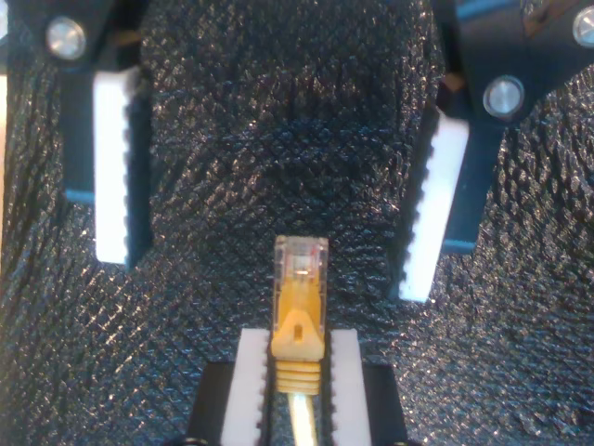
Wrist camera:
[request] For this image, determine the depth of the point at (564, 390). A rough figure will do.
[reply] Approx. 14 in
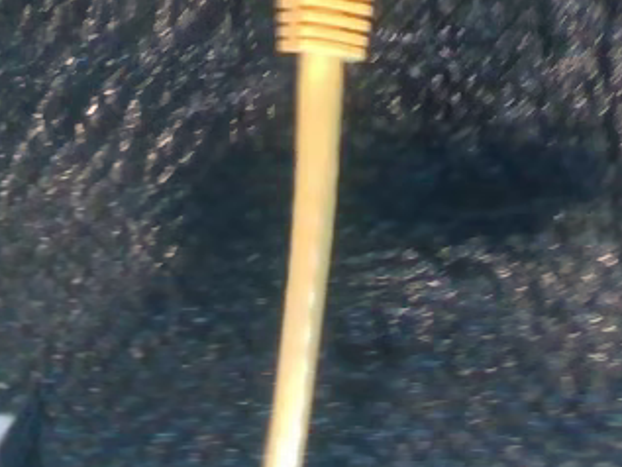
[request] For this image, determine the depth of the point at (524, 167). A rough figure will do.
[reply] Approx. 16 in
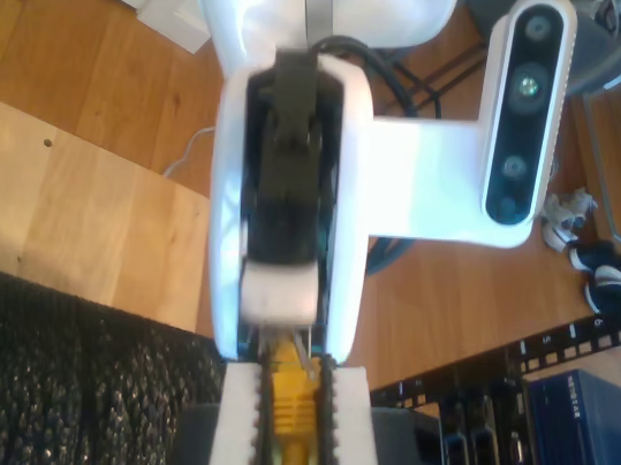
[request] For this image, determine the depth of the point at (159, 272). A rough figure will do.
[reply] Approx. 30 in
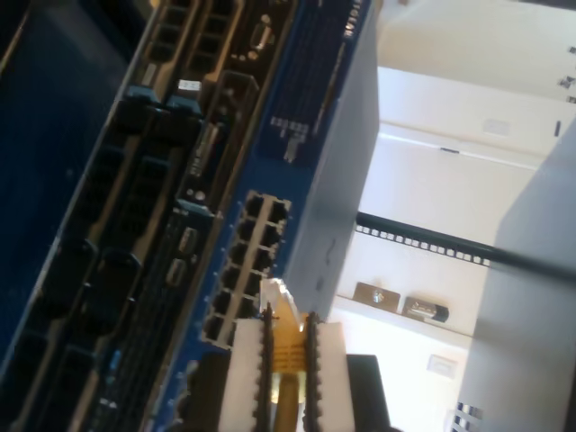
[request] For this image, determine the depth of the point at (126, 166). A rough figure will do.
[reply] Approx. 12 in
